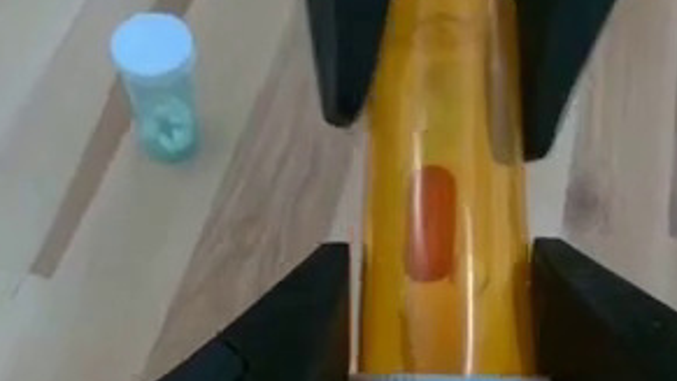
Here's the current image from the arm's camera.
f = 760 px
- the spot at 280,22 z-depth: 335mm.
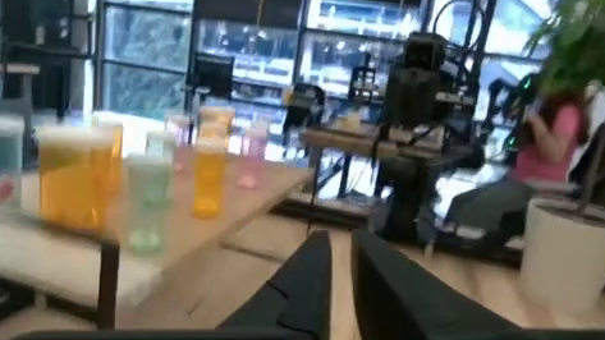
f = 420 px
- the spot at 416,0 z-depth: 4087mm.
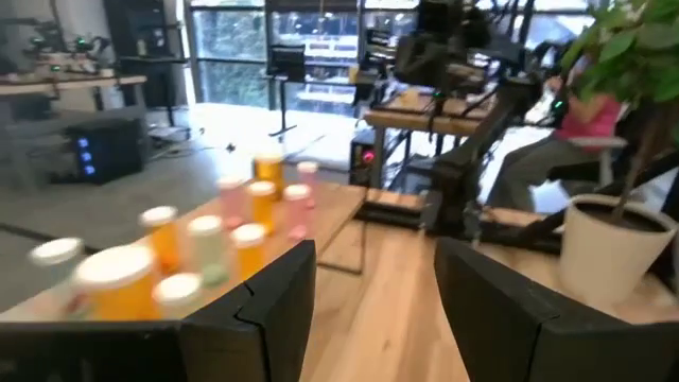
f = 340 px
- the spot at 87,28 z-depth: 3400mm.
